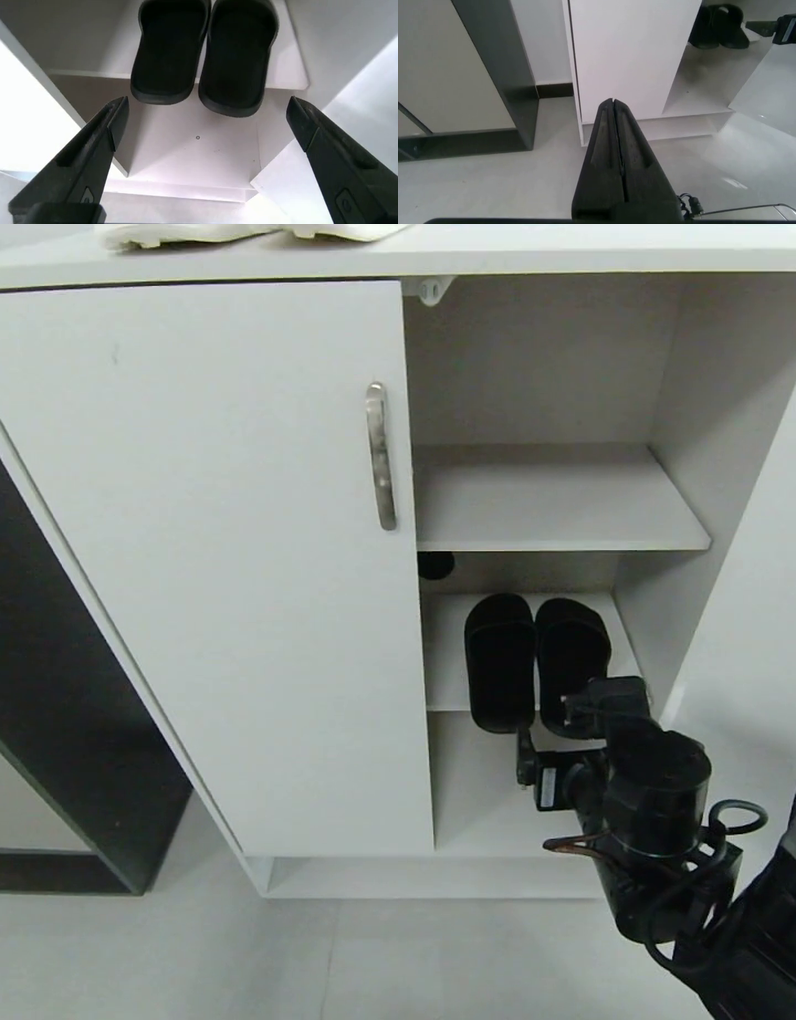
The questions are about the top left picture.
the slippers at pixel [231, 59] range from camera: 25.1 cm
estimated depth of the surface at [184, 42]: 26.1 cm
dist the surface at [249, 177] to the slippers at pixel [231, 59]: 25.8 cm
